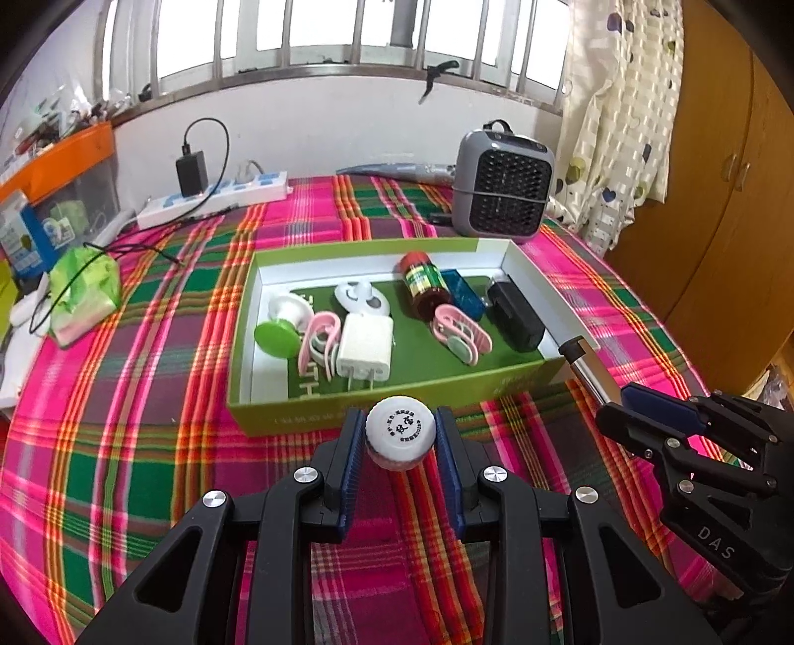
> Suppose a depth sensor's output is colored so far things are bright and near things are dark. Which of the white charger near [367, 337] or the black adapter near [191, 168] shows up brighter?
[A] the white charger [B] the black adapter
B
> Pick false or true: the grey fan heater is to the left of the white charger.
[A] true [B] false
B
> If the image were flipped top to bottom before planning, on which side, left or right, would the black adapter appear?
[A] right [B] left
B
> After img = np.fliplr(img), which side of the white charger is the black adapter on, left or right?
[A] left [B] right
B
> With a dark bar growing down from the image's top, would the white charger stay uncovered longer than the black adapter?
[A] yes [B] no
A
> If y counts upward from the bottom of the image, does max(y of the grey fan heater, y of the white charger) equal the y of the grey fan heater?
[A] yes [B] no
A
